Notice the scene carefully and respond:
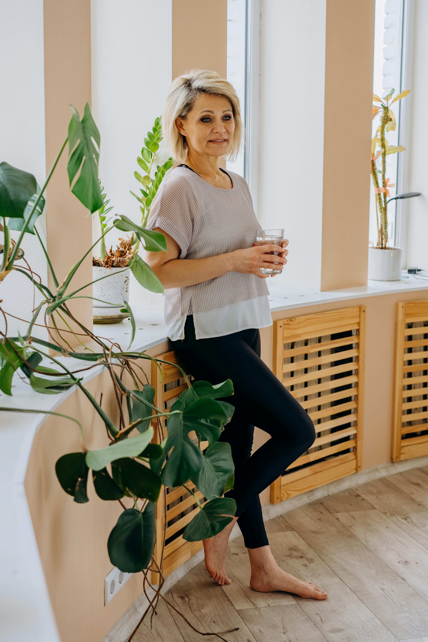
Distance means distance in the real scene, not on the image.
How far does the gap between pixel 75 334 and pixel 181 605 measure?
38.4 inches

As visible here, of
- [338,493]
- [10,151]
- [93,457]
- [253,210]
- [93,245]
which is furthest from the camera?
[338,493]

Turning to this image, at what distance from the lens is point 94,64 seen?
6.81 ft

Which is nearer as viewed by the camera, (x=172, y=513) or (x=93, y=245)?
(x=93, y=245)

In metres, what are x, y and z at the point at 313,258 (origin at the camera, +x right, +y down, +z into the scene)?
(0.45, -0.28, 2.51)

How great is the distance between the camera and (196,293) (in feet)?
5.03

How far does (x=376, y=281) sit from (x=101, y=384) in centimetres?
187

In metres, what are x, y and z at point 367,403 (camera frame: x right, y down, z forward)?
(0.69, 0.37, 2.50)

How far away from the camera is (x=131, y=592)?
1.55 metres

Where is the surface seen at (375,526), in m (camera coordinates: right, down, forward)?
(0.62, 0.79, 2.14)

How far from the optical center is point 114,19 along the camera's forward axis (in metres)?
2.00

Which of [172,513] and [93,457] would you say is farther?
[172,513]

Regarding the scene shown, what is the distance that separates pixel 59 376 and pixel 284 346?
1.20 m

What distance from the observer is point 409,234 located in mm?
3336

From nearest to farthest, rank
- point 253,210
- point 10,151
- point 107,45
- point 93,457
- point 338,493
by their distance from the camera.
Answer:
point 93,457 → point 10,151 → point 253,210 → point 107,45 → point 338,493

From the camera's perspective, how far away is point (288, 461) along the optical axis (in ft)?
5.33

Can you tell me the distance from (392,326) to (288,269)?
1.78 feet

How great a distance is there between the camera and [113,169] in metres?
2.09

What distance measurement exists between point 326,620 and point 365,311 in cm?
126

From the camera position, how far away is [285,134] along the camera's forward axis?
2574 mm

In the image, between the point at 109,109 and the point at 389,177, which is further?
the point at 389,177

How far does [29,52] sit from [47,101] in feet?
0.37

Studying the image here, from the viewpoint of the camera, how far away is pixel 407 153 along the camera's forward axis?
3301mm
